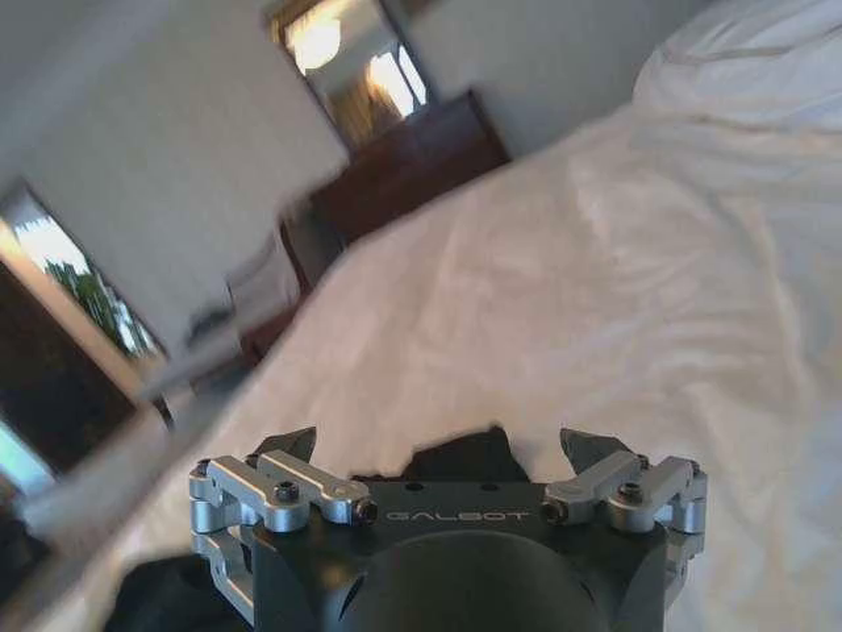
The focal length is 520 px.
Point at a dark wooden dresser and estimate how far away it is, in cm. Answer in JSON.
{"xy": [442, 148], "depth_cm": 284.0}
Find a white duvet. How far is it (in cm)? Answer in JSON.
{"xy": [636, 286], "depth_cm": 52.4}
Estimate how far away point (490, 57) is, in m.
3.02
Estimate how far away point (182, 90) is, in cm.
332.9
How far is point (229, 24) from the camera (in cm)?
312.7
